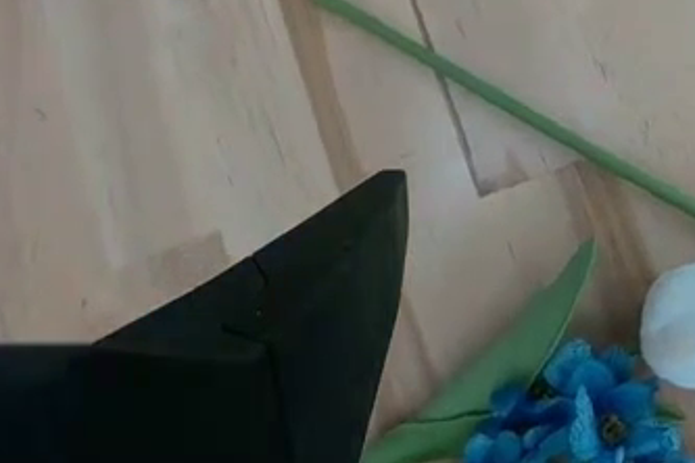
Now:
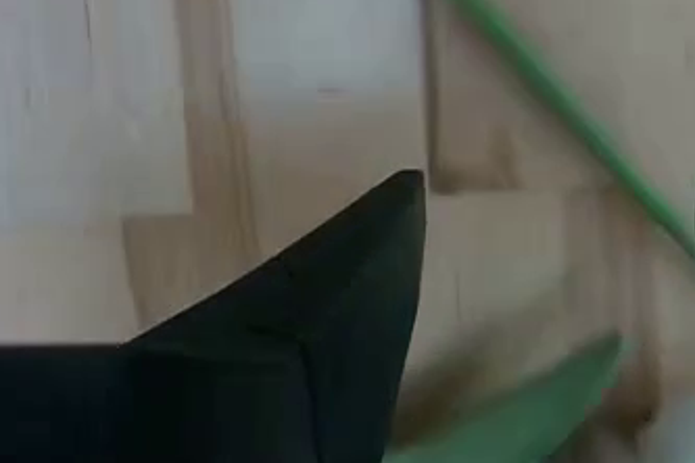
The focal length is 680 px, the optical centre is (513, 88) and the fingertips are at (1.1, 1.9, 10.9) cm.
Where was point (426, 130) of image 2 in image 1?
[467, 162]
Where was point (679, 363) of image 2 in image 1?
[664, 259]
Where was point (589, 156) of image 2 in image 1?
[564, 147]
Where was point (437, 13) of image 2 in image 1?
[452, 94]
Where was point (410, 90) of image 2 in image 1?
[451, 143]
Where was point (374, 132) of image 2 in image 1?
[436, 171]
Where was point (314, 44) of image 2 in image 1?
[393, 133]
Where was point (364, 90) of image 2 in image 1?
[424, 149]
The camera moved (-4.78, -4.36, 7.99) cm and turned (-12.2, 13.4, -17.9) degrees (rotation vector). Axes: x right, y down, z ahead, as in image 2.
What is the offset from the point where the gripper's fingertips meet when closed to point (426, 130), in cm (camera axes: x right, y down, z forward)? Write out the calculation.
Match in image 1: (467, 162)
Lens distortion: small
Corrected for the turn = (467, 162) rotated by (12.2, -13.4, 17.9) degrees = (305, -26)
Disparity in y = -26 - 130 = -156 px
Pixels from centre = -26 - 88 = -114 px
Depth = (focal length × move down - pixels from centre × move ahead) / disparity = (680 × (-4.36) - (-114) × 7.99) / (-156) = (-2964.8 - (-910.86)) / (-156) = -2053.94 / (-156) = 13.2 cm
Right of the camera = (x - centre x) × depth / focal length = (426 - 513) × 13.2 / 680 = -1.7 cm
Down from the camera = (y - centre y) × depth / focal length = (130 - 88) × 13.2 / 680 = 0.8 cm
From the fingertips = (right, down, depth) - fingertips = (-1.7, 0.8, 13.2) - (1.1, 1.9, 10.9) = (-2.8, -1.1, 2.3) cm
If I closed now, would that point be between the fingertips? no
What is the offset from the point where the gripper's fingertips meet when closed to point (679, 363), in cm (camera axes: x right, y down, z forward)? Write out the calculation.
Match in image 1: (664, 259)
Lens distortion: small
Corrected for the turn = (664, 259) rotated by (12.2, -13.4, 17.9) degrees = (468, 123)
Disparity in y = 123 - 363 = -240 px
Pixels from centre = 123 - 88 = 35 px
Depth = (focal length × move down - pixels from centre × move ahead) / disparity = (680 × (-4.36) - 35 × 7.99) / (-240) = (-2964.8 - 279.65) / (-240) = -3244.45 / (-240) = 13.5 cm
Right of the camera = (x - centre x) × depth / focal length = (679 - 513) × 13.5 / 680 = 3.3 cm
Down from the camera = (y - centre y) × depth / focal length = (363 - 88) × 13.5 / 680 = 5.5 cm
From the fingertips = (right, down, depth) - fingertips = (3.3, 5.5, 13.5) - (1.1, 1.9, 10.9) = (2.2, 3.6, 2.6) cm
If I closed now, would that point be between the fingertips? no
